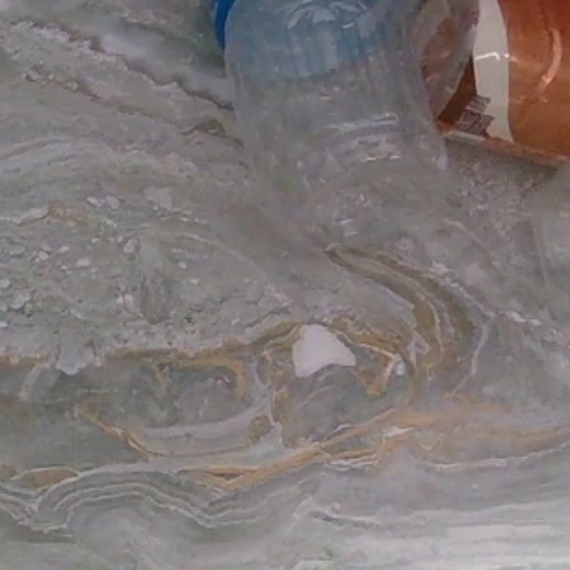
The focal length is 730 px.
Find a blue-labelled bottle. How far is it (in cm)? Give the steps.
Position in the image: (309, 19)
Edges: (231, 73), (406, 24)
Size in the image = sqrt((406 - 231)^2 + (73 - 24)^2) = 182 px
Actual size: about 5.8 cm
Depth = focal length * actual size / size in the image = 730 * 5.8 / 182 = 23.3 cm
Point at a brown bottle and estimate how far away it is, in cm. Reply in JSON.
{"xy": [535, 73], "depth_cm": 23.9}
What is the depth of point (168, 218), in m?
0.25
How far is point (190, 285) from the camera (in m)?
0.24
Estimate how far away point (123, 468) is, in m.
0.22
